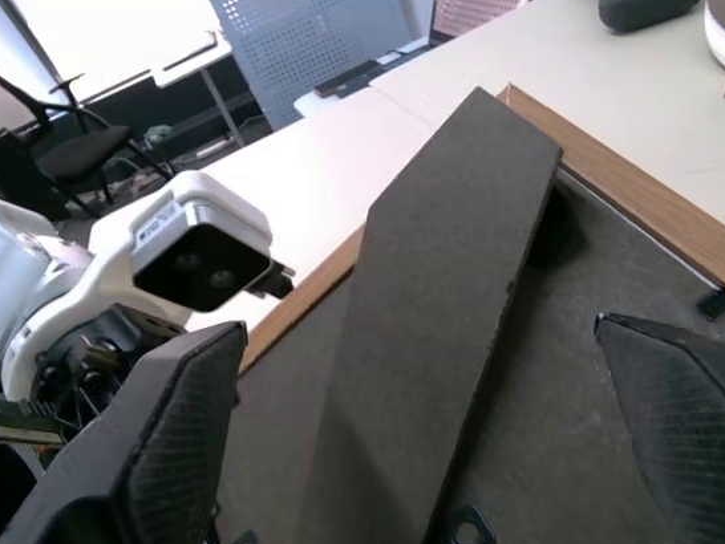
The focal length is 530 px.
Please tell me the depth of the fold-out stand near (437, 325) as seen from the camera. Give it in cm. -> 13.8 cm or so.
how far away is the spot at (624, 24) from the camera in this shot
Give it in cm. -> It's roughly 48.4 cm from the lens.
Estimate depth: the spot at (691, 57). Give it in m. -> 0.416 m or so.
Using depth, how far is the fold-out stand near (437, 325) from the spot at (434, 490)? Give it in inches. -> Around 1.6 in, point to point.
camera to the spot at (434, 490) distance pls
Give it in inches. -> 5.1 in from the camera.
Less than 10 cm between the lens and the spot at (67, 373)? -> No
